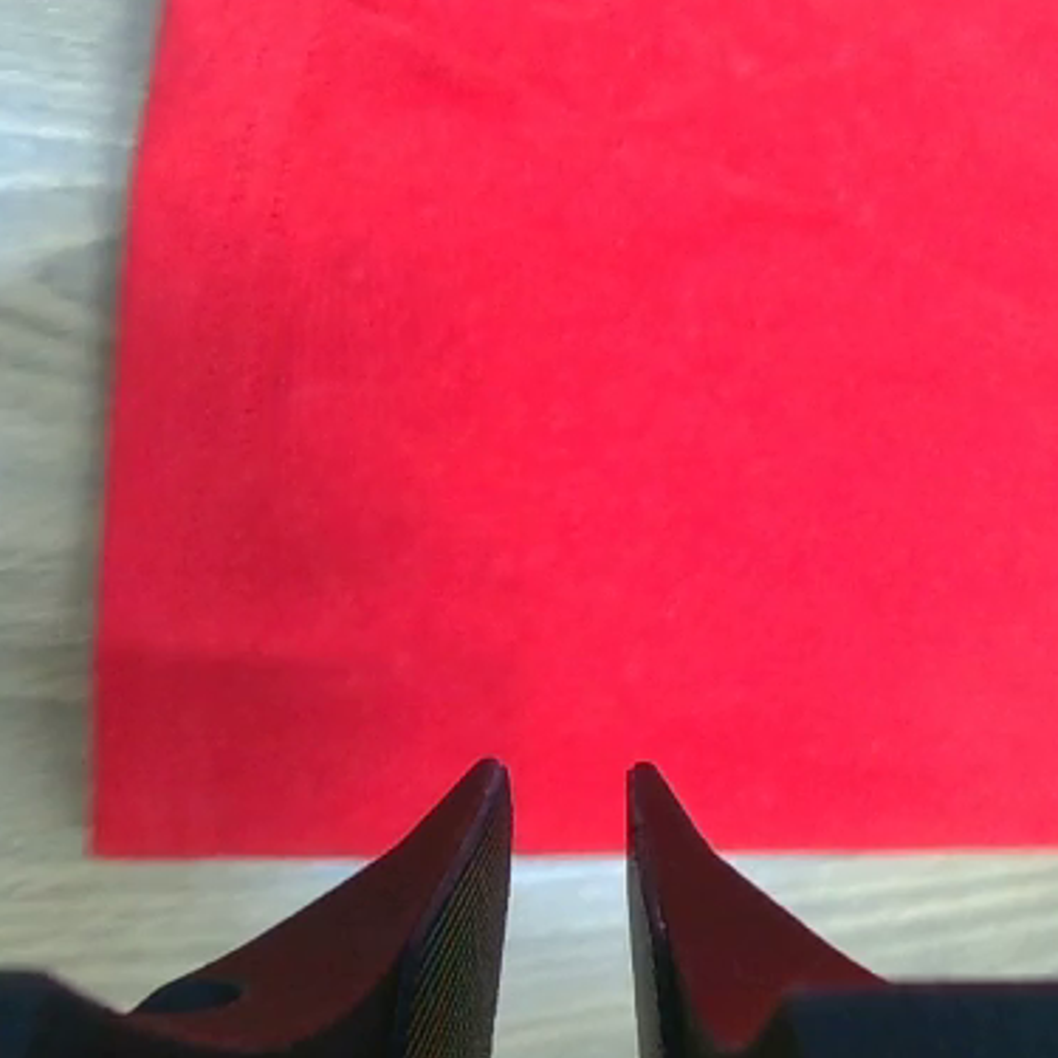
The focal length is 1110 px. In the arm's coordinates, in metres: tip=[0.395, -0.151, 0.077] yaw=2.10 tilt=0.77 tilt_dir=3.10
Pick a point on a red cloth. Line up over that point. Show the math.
Red cloth: at (887, 396)
Where the gripper would land: (423, 683)
Error right in the image ≈ 0.102 m
Error up in the image ≈ 0.048 m
Image right, in the arm's axes = (cos(yaw), sin(yaw)) = (cos(2.10), sin(2.10)) = (-0.505, 0.863)
Image up, in the arm's axes = (-sin(yaw), cos(yaw)) = (-0.863, -0.505)
Move = error right * image right + error up * image up = 0.102 * (-0.505, 0.863) + 0.048 * (-0.863, -0.505) = (-0.093, 0.064) m
Goal = tip + move = (0.395, -0.151) + (-0.093, 0.064) = (0.302, -0.087) m
Length of the move = sqrt((-0.093)^2 + 0.064^2) = 0.113 m
Lined up before moving (within 0.02 m)? 0.113 >= 0.02, so no
